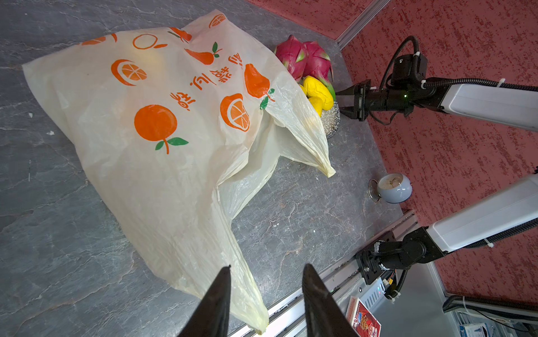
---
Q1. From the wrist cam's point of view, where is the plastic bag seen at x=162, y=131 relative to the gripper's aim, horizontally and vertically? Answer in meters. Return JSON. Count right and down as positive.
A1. {"right_m": -0.112, "down_m": -0.028}

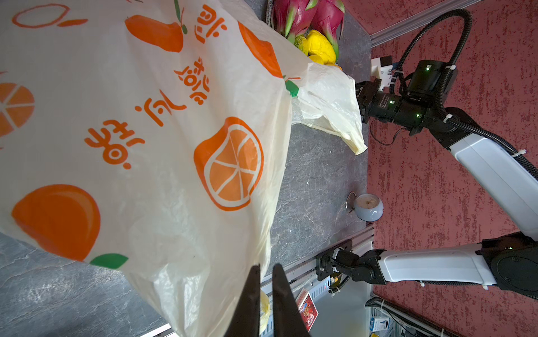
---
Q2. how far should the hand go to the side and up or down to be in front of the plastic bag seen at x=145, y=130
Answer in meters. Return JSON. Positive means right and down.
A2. {"right_m": -0.087, "down_m": -0.048}

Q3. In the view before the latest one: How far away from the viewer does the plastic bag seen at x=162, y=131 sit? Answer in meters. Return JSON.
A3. {"estimate_m": 0.204}

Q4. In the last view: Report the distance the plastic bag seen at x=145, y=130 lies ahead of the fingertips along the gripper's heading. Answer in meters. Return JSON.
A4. {"estimate_m": 0.071}

